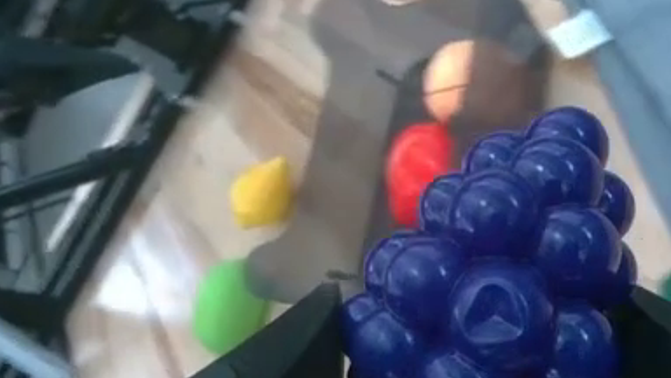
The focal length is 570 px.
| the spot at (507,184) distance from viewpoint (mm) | 85 |
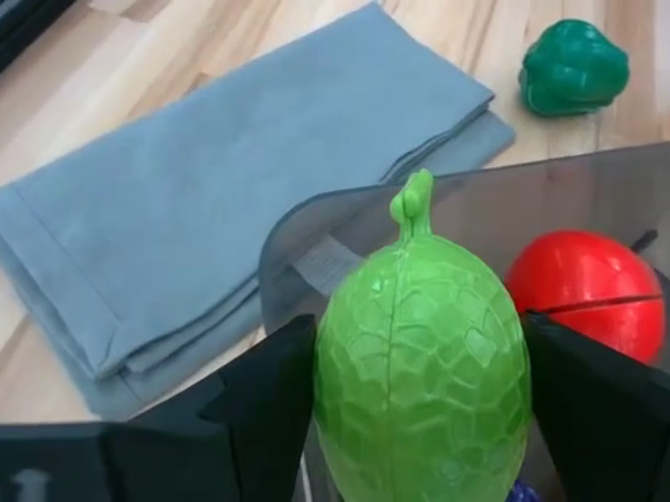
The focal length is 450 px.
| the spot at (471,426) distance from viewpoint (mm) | 76 |
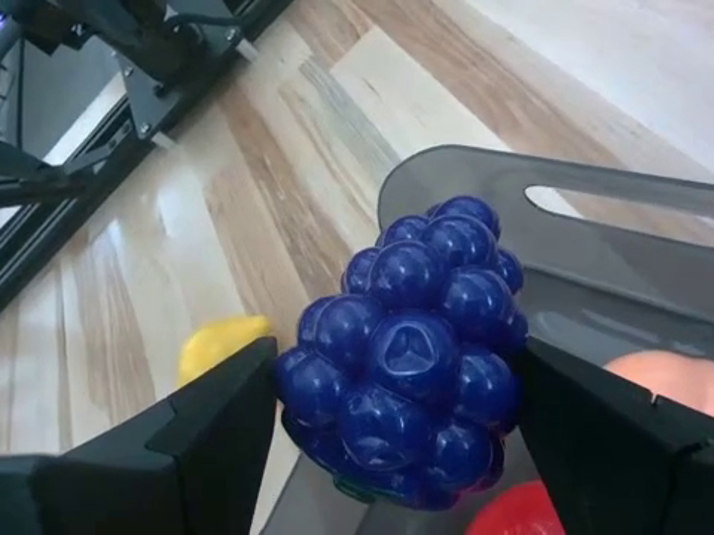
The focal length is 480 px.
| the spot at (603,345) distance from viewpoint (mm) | 185 |
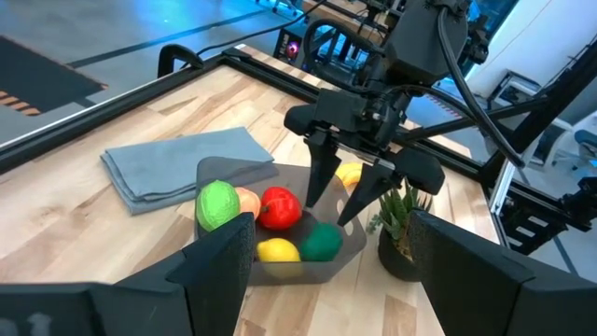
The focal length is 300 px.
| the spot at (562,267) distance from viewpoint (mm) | 2210 |
